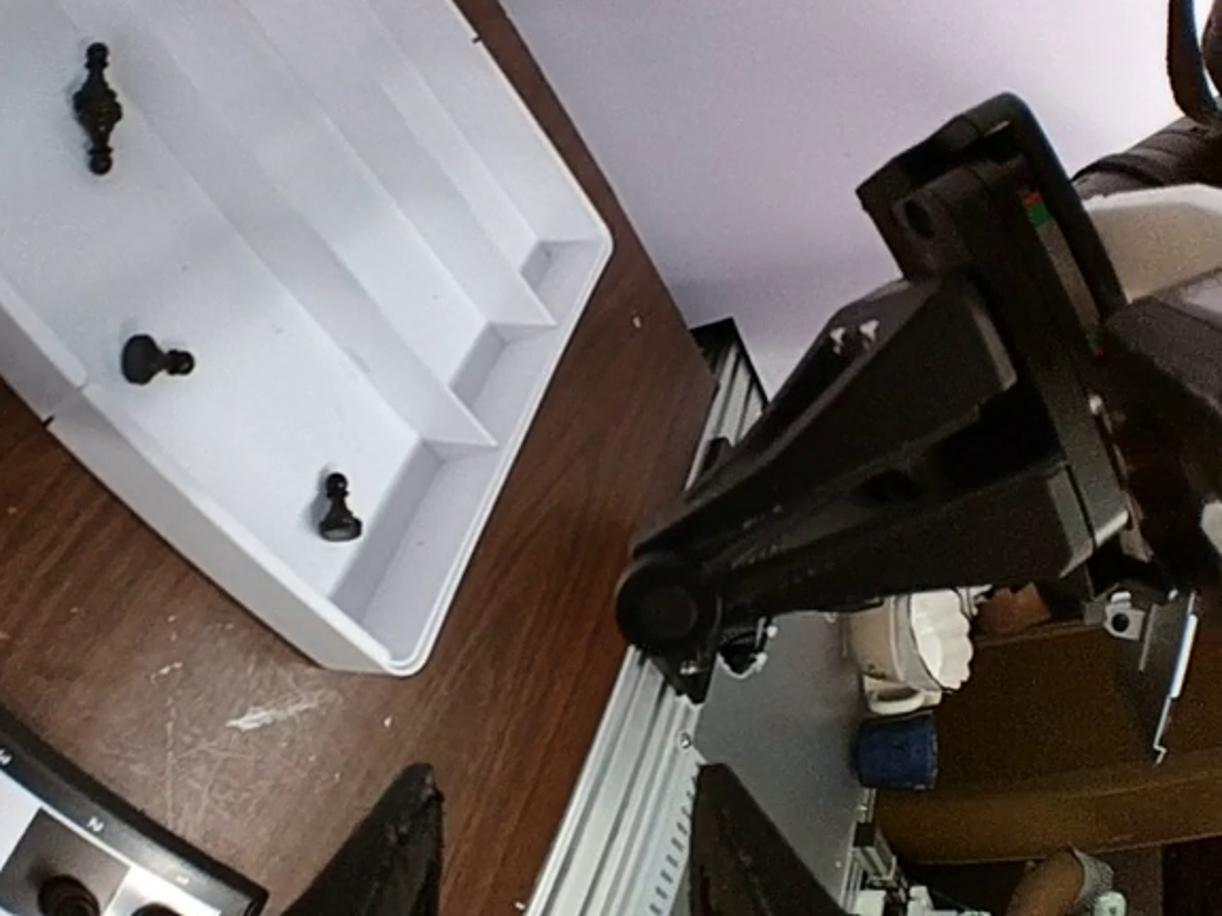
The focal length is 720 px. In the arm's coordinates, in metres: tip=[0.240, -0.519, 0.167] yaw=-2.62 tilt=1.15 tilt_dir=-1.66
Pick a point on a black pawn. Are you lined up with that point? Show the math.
Black pawn: at (341, 528)
Where the gripper would land if lowered straight down: (161, 728)
Gap right in the image ~ 0.055 m
Gap up in the image ~ 0.077 m
Image right, in the arm's axes = (cos(yaw), sin(yaw)) = (cos(-2.62), sin(-2.62)) = (-0.867, -0.498)
Image up, in the arm's axes = (-sin(yaw), cos(yaw)) = (0.498, -0.867)
Move = gap right * image right + gap up * image up = 0.055 * (-0.867, -0.498) + 0.077 * (0.498, -0.867) = (-0.009, -0.094) m
Goal = tip + move = (0.240, -0.519) + (-0.009, -0.094) = (0.231, -0.613) m
Length of the move = sqrt((-0.009)**2 + (-0.094)**2) = 0.094 m
Lined up (within 0.02 m)? 0.094 >= 0.02, so no
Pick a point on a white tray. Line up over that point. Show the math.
White tray: at (332, 256)
Where the gripper would land if lowered straight down: (161, 728)
Gap right in the image ~ 0.016 m
Gap up in the image ~ 0.160 m
Image right, in the arm's axes = (cos(yaw), sin(yaw)) = (cos(-2.62), sin(-2.62)) = (-0.867, -0.498)
Image up, in the arm's axes = (-sin(yaw), cos(yaw)) = (0.498, -0.867)
Move = gap right * image right + gap up * image up = 0.016 * (-0.867, -0.498) + 0.160 * (0.498, -0.867) = (0.066, -0.147) m
Goal = tip + move = (0.240, -0.519) + (0.066, -0.147) = (0.306, -0.666) m
Length of the move = sqrt(0.066**2 + (-0.147)**2) = 0.161 m
Already lined up (within 0.02 m)? 0.161 >= 0.02, so no
